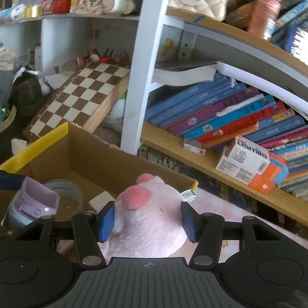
Q1. By how much does the camera's distance to the small white block at <100, 198> exceed its distance to the pink plush toy at <151, 220>?
1: 12 centimeters
2: 18 centimeters
A1. 2: 18 centimeters

Q2. Estimate the distance from the camera to the point at <193, 154>.
1: 30 centimeters
2: 62 centimeters
3: 43 centimeters
4: 89 centimeters
A2. 3: 43 centimeters

Q3. Estimate the camera's range to the white-and-orange carton at <251, 161>.
1: 36 centimeters
2: 20 centimeters
3: 117 centimeters
4: 65 centimeters
A3. 1: 36 centimeters

Q4. What's farther from the viewpoint: the point at <105, 62> or the point at <251, 50>?
1: the point at <251, 50>
2: the point at <105, 62>
A4. 2: the point at <105, 62>

Q5. Could you estimate how far the point at <230, 287> is from the camera?
1: 4 centimeters
2: 2 centimeters
A5. 1: 4 centimeters

Q6. how far the white-and-orange carton at <251, 161> from the small white block at <100, 198>
1: 142 centimeters
2: 31 centimeters
3: 66 centimeters
A6. 2: 31 centimeters

Q7. For this image, determine the depth of the point at <103, 295>.
1: 8 centimeters
2: 4 centimeters
A7. 2: 4 centimeters

Q8. How far is the point at <240, 47> from me, looking through this camera?
1: 222 centimeters
2: 34 centimeters
3: 63 centimeters
4: 119 centimeters
A8. 2: 34 centimeters

